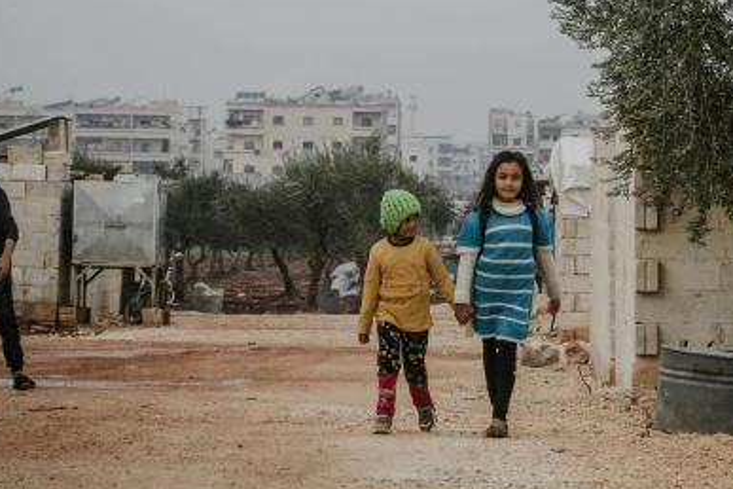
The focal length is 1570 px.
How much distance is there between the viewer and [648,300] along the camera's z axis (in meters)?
14.0

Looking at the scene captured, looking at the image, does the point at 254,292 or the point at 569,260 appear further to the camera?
the point at 254,292

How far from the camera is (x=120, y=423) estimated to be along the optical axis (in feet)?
34.7

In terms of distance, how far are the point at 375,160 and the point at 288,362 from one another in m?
42.3

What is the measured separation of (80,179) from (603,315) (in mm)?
18546

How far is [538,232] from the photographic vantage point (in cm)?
1034

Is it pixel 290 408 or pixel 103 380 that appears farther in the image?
pixel 103 380

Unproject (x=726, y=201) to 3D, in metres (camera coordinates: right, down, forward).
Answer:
(3.07, -0.36, 13.19)

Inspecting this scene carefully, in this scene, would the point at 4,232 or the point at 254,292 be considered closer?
the point at 4,232

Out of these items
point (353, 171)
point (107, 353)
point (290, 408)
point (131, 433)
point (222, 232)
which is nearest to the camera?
point (131, 433)

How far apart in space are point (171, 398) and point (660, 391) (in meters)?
4.07

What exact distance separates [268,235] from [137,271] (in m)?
29.8

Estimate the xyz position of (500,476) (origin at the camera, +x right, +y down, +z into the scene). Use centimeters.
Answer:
(71, 122, 832)

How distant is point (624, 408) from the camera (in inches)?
518

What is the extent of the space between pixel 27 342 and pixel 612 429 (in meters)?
14.5

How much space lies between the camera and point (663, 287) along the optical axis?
45.8ft

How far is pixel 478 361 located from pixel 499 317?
35.9 ft

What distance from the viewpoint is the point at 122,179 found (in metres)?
33.1

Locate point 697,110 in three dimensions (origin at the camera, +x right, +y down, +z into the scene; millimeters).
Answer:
(2760, -1109, 12854)

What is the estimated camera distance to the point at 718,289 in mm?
14052

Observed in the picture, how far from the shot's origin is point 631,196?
1400cm

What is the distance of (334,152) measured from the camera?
6311 cm

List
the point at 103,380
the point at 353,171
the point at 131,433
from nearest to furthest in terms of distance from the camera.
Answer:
the point at 131,433
the point at 103,380
the point at 353,171
